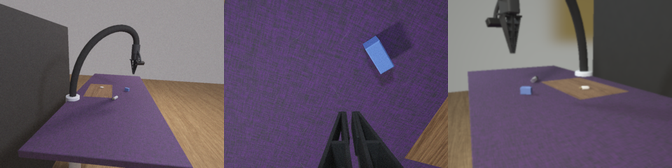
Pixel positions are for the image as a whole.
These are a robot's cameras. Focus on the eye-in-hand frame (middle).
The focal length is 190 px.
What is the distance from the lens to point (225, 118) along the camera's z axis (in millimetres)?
278

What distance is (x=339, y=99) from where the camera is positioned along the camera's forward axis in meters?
0.264

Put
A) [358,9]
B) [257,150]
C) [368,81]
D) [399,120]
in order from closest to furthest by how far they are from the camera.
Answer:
[358,9] < [368,81] < [399,120] < [257,150]

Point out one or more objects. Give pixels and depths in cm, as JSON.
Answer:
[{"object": "block", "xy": [378, 55], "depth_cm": 20.9}]

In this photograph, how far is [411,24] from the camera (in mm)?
218

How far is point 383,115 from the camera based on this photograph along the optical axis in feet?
0.906

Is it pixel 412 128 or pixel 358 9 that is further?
pixel 412 128

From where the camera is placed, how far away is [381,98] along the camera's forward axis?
0.865 ft

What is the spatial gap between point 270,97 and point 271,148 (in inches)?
3.86

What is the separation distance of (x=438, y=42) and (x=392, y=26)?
6.1cm

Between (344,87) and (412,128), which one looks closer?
(344,87)

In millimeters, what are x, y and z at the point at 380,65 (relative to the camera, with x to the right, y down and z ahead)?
(51, -21, 215)

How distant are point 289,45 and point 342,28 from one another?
0.067 m

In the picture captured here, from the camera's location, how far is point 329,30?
0.221m

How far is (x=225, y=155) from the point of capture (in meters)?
0.312

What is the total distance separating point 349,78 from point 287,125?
0.392 ft

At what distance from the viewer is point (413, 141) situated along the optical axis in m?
0.299

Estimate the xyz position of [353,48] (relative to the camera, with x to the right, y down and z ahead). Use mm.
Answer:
(21, -44, 231)
